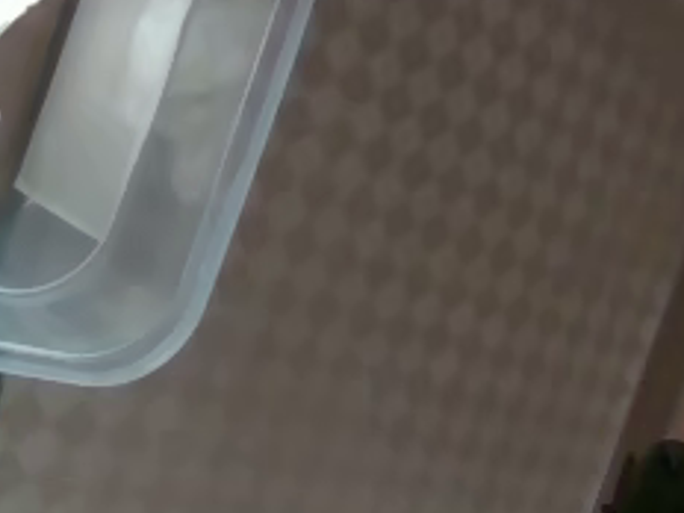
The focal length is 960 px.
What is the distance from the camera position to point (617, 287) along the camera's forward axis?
40.9cm

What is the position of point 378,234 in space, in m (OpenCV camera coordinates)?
(0.011, -0.008, 0.328)

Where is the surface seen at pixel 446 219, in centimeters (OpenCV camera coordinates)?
(3.5, -1.4, 34.5)

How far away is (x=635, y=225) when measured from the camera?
0.406 m

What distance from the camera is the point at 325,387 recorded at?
33.1 cm

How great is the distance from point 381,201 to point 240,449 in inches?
3.67

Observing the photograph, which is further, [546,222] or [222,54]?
[546,222]

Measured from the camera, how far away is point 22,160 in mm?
245

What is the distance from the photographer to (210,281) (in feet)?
0.593

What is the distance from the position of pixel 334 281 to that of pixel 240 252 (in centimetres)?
3.9

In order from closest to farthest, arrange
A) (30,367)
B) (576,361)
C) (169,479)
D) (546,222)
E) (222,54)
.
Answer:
(30,367) → (222,54) → (169,479) → (546,222) → (576,361)

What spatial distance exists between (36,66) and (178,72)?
0.068m

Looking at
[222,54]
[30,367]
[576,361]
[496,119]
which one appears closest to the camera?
[30,367]

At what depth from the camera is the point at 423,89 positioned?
32.4 cm

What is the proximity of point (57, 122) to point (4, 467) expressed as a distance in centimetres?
10.2

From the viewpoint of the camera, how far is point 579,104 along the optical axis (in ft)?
1.216

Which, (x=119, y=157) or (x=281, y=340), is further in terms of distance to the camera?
(x=281, y=340)

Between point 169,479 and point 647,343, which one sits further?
point 647,343

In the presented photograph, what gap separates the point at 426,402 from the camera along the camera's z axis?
14.17 inches

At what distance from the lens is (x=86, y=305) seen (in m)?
0.185

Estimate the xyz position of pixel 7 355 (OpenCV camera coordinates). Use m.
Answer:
(-0.057, 0.017, 0.159)

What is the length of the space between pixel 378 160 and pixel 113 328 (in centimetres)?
15.9

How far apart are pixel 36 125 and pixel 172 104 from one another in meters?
0.069
